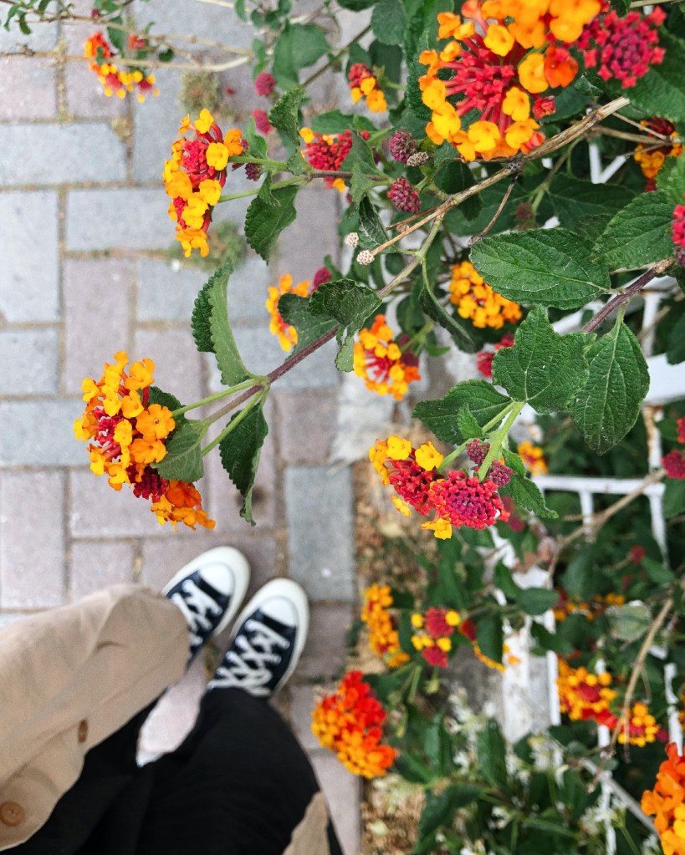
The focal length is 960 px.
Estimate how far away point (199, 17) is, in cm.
129.8
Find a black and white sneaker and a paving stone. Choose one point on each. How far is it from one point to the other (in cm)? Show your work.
Black and white sneaker: at (266, 640), depth: about 132.0 cm
Paving stone: at (95, 314), depth: about 137.2 cm
Difference in the image plane: about 51.8 cm
Depth difference = 137.2 - 132.0 = 5.2 cm
Distance = sqrt(difference in the image plane^2 + depth difference^2) = sqrt(51.8^2 + 5.2^2) = 52.1 cm
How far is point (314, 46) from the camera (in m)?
0.962
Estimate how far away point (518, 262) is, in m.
0.633
